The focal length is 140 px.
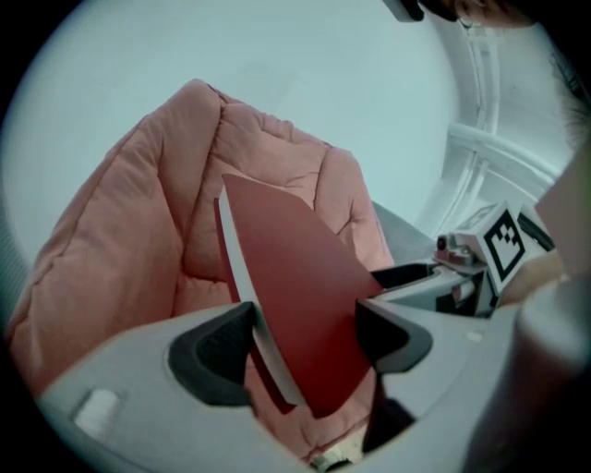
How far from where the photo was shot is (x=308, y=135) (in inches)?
15.72

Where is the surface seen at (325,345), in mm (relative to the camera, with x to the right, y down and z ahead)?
(14, 60, 65)

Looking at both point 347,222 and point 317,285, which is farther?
point 347,222

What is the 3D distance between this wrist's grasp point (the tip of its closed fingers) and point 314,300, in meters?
0.025

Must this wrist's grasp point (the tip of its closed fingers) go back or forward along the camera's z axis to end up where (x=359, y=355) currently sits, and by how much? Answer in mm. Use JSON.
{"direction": "back", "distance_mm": 42}

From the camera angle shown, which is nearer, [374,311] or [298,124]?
[374,311]

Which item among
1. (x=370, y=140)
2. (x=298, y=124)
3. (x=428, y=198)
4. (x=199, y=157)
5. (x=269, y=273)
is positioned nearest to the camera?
(x=269, y=273)

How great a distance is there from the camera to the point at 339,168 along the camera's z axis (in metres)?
0.440

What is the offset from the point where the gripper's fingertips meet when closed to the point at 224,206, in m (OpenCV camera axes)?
(-0.076, -0.081, 0.005)

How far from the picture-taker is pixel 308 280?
98 mm

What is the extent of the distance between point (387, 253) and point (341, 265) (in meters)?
0.294

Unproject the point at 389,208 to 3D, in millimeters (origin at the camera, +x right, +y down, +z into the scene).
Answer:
(763, -247, 1075)

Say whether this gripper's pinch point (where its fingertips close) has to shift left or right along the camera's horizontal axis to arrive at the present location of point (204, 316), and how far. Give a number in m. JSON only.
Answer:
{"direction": "left", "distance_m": 0.053}

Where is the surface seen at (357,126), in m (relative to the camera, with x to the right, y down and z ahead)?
(0.286, -0.556, 0.562)

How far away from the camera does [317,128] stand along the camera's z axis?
50.4cm

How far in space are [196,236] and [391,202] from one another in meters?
1.306

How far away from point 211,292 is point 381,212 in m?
0.630

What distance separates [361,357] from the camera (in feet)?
0.218

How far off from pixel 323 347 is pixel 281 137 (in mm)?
454

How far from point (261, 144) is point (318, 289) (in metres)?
0.384

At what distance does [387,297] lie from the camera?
102mm

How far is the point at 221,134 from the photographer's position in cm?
27.7

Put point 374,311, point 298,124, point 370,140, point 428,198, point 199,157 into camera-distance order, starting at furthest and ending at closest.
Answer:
1. point 428,198
2. point 370,140
3. point 298,124
4. point 199,157
5. point 374,311

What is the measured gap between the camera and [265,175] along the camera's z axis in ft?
1.214

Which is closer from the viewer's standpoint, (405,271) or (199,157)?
(405,271)

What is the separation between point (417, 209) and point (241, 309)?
198.7cm

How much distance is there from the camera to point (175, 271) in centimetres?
19.7
